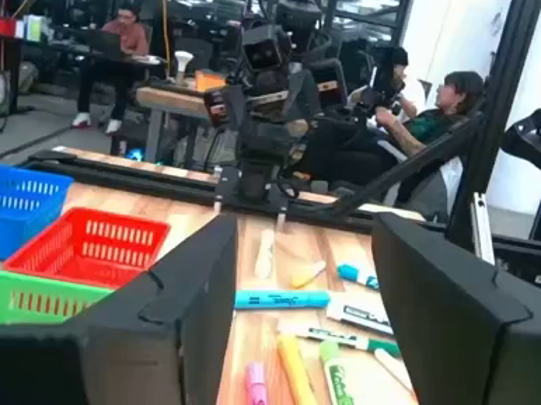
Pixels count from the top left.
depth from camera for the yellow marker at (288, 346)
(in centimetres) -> Approx. 41.9 centimetres
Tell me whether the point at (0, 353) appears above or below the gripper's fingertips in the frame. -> Below
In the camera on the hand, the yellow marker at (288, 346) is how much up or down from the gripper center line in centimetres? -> Down 25.2 centimetres
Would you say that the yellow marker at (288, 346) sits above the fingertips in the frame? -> No
